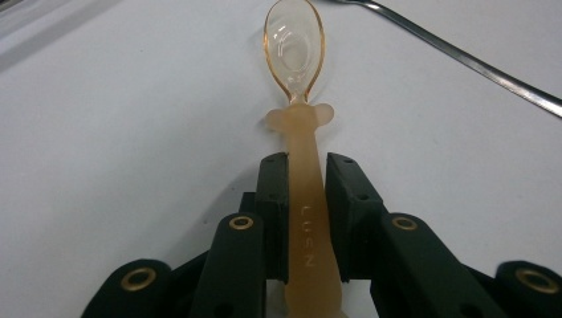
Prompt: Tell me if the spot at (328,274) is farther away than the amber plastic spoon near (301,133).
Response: no

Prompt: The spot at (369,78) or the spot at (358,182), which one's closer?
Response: the spot at (358,182)

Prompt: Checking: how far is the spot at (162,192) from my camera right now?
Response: approximately 11.0 centimetres

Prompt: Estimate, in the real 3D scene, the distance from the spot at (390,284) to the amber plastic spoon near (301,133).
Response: approximately 5.4 centimetres

